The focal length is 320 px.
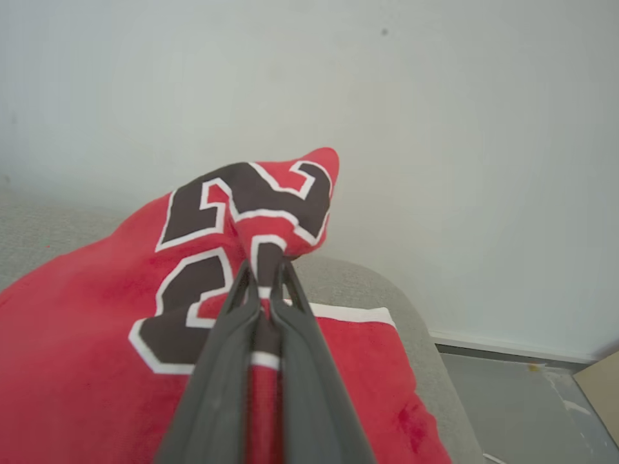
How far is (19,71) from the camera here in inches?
12.26

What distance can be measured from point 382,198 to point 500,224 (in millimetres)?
201

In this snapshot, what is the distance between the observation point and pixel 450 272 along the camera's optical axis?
0.569 metres

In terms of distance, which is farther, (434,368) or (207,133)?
(207,133)

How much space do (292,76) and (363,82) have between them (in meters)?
0.079

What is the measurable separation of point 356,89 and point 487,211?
27.7 cm

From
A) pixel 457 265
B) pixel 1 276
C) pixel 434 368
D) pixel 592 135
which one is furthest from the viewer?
pixel 457 265

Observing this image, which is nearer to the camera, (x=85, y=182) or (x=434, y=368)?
(x=434, y=368)

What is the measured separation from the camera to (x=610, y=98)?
1.357 ft

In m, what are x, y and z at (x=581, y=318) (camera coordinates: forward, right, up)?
(0.697, 0.574, -0.183)

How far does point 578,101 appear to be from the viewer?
1.351 ft

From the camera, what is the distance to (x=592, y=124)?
17.01 inches

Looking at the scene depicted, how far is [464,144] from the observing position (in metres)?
0.429

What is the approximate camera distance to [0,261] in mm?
198

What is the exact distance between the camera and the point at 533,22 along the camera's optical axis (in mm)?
355

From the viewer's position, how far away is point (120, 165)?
1.272 feet

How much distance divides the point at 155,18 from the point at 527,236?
23.16 inches

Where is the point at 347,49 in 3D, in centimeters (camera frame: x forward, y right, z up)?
(34.8, 3.8, 19.0)

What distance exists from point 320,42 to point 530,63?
23.6 cm

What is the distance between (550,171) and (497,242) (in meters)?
0.125

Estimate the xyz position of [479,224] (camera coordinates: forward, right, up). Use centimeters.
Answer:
(51.2, 25.8, 1.0)

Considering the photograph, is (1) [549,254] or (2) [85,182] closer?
(2) [85,182]

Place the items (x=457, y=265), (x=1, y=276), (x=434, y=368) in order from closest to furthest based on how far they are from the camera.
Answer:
(x=1, y=276), (x=434, y=368), (x=457, y=265)
